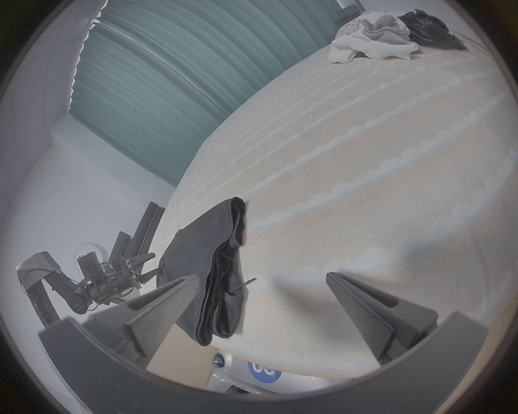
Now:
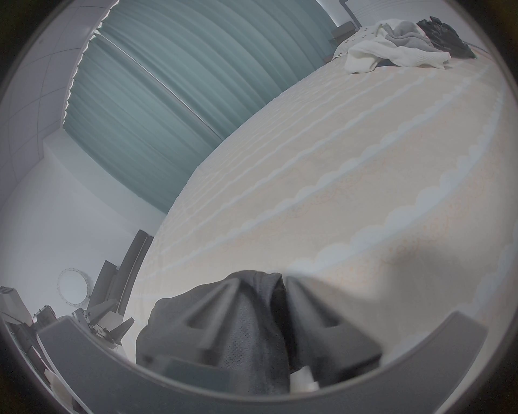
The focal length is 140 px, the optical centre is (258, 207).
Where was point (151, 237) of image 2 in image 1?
[162, 208]
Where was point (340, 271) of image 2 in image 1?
[271, 182]
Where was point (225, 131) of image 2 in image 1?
[230, 107]
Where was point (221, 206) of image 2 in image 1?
[224, 166]
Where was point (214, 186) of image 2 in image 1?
[220, 155]
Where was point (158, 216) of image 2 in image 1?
[168, 188]
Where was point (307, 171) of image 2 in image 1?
[272, 141]
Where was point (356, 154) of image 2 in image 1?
[297, 130]
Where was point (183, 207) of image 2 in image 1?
[195, 174]
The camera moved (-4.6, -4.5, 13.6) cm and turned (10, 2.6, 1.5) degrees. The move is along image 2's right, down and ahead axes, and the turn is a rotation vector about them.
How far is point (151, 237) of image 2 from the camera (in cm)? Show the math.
In image 1: (162, 208)
Lens distortion: too large to triangulate
Depth ≈ 176.6 cm
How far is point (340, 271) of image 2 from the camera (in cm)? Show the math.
In image 1: (271, 182)
Lens distortion: too large to triangulate
Depth ≈ 8.1 cm
